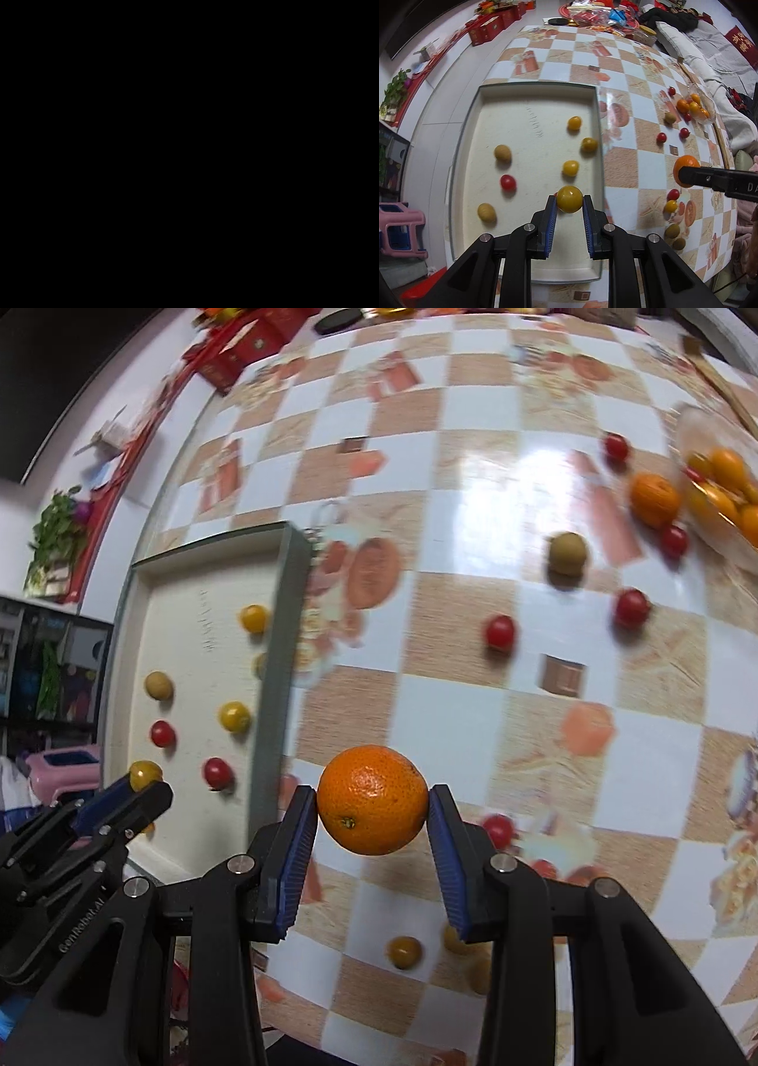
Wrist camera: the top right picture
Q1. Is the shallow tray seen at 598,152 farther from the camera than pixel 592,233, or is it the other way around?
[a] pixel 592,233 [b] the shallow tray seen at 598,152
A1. [b]

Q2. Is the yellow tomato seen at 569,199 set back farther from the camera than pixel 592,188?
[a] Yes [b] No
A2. [b]

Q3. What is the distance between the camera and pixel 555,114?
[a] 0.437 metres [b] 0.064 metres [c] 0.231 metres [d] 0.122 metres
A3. [c]

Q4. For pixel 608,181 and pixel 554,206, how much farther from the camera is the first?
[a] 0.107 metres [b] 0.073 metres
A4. [a]

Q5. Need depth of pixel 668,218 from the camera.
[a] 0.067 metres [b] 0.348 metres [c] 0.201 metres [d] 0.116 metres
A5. [c]

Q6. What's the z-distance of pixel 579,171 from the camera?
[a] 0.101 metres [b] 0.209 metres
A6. [b]

